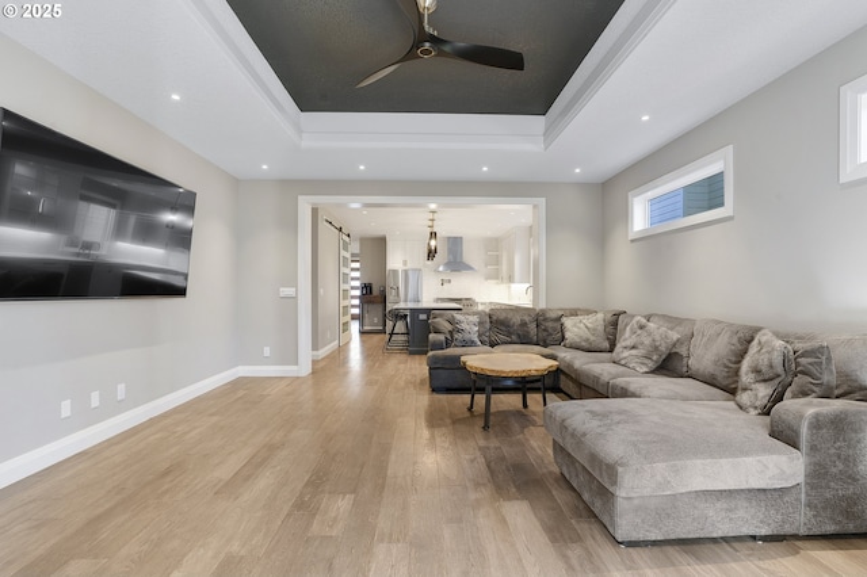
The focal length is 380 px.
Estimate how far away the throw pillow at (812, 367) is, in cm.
202.7
